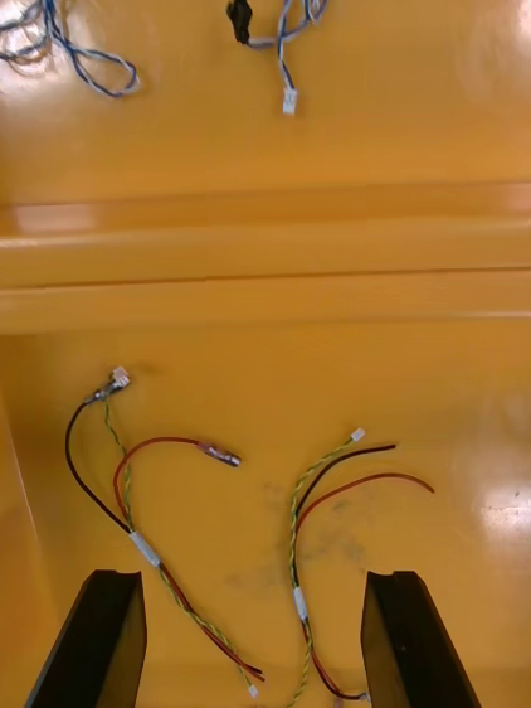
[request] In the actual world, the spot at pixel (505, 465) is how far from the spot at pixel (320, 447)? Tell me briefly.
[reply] approx 3.5 inches
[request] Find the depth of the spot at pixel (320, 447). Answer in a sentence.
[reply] I'd estimate 9.3 inches.
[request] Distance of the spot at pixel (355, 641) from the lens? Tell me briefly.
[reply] Looks like 11.0 inches.
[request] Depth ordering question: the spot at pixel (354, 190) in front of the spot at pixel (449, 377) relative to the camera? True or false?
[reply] true
